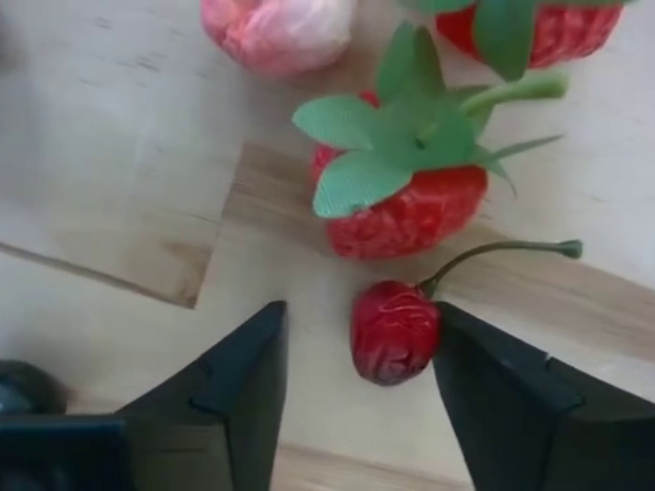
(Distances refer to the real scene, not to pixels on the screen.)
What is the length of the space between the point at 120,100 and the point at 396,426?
0.11 metres

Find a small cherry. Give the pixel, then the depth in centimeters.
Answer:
[393,332], 9.6 centimeters

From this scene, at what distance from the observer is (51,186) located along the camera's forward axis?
98 mm

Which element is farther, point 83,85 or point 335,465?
point 335,465

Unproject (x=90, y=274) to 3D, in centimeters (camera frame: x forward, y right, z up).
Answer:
(10.6, -5.7, -0.7)

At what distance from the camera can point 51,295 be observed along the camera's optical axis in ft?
0.35

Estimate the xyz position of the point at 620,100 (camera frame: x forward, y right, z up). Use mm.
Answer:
(95, 64, 32)

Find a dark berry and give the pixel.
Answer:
[3, 389]

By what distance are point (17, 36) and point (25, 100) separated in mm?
12

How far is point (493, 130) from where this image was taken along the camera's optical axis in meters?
0.10

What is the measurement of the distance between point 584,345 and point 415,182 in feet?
0.27

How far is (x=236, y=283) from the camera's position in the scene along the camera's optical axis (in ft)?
0.35

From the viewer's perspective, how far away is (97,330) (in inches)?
4.39

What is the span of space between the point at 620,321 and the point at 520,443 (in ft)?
0.22

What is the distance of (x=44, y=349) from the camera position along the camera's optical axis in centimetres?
11.3

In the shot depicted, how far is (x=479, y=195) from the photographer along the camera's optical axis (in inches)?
3.05

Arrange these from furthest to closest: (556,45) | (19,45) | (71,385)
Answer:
(71,385) → (19,45) → (556,45)

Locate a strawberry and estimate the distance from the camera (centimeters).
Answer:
[407,205], 6.9 centimeters

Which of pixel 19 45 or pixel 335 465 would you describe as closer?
pixel 19 45

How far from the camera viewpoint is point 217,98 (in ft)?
0.30
